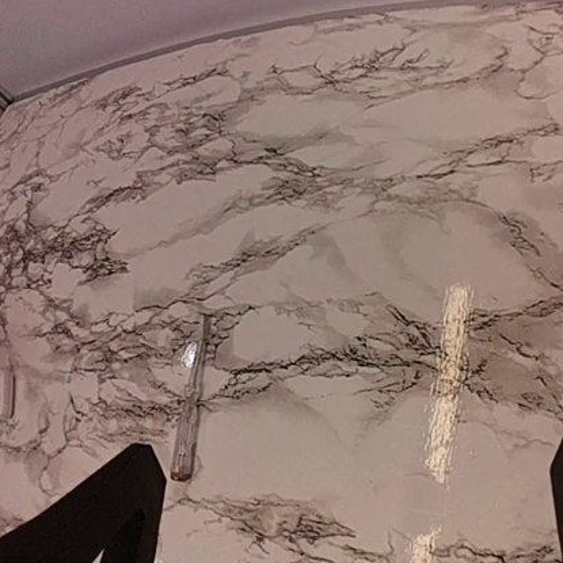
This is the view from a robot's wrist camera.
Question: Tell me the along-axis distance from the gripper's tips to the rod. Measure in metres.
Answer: Looks like 0.182 m.

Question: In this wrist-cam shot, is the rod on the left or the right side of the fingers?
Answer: It's left for the rod.

